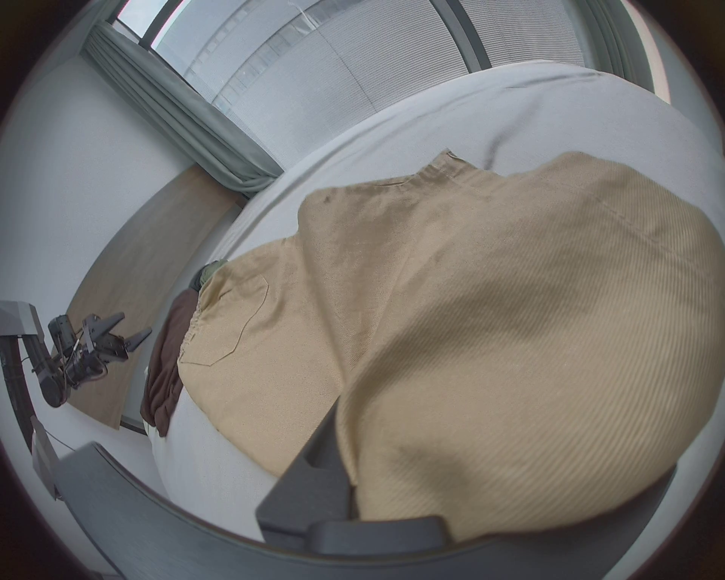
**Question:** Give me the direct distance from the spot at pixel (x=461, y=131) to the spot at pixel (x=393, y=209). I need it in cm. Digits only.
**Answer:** 17.8

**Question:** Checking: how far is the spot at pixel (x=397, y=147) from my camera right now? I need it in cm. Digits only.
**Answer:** 27.5

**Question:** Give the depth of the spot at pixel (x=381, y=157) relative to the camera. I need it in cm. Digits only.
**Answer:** 28.4

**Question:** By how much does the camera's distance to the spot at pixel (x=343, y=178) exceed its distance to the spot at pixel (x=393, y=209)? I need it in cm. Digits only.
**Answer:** 14.1

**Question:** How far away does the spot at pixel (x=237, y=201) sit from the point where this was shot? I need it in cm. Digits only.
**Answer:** 111.0

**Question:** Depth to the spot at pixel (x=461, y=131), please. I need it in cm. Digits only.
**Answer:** 20.4

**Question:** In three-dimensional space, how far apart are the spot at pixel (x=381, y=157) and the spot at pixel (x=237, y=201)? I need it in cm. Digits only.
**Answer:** 125.9

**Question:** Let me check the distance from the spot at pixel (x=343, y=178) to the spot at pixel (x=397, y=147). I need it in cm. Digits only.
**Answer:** 10.8

